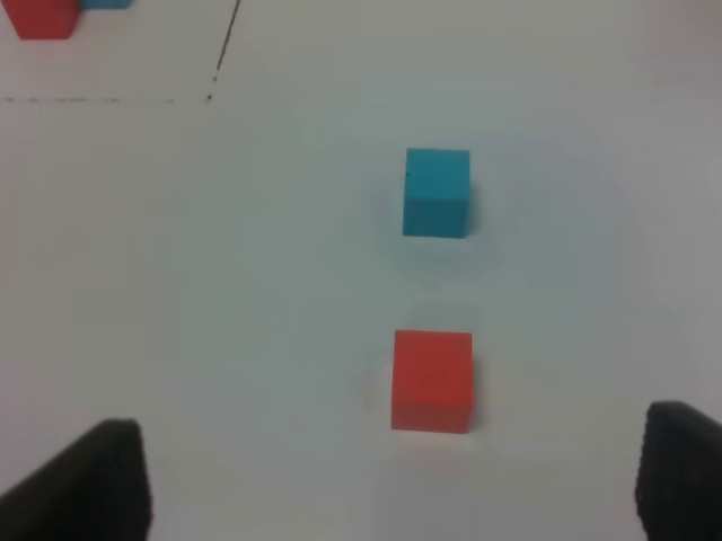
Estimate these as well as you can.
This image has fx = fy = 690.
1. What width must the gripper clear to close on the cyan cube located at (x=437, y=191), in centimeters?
4.1 centimeters
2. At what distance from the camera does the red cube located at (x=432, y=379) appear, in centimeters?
34.5 centimeters
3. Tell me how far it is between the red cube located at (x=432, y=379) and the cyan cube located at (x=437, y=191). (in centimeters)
12.5 centimeters
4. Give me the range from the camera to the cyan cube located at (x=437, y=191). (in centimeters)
41.5 centimeters
